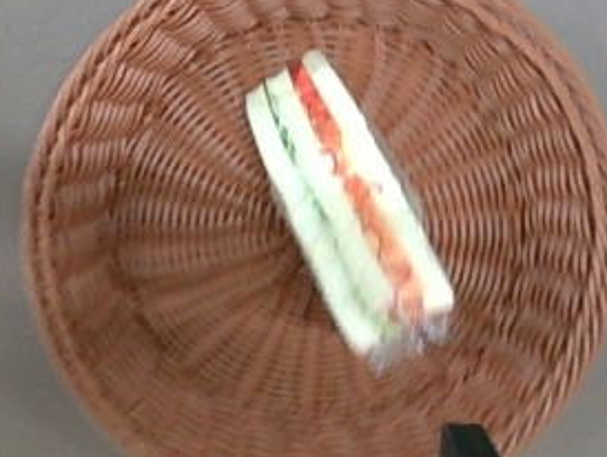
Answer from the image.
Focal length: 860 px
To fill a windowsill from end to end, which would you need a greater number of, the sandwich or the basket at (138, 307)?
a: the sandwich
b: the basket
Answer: a
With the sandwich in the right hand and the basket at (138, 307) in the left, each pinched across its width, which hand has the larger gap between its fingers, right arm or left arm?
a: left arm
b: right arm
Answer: a
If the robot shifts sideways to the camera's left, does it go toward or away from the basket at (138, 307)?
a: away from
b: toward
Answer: b
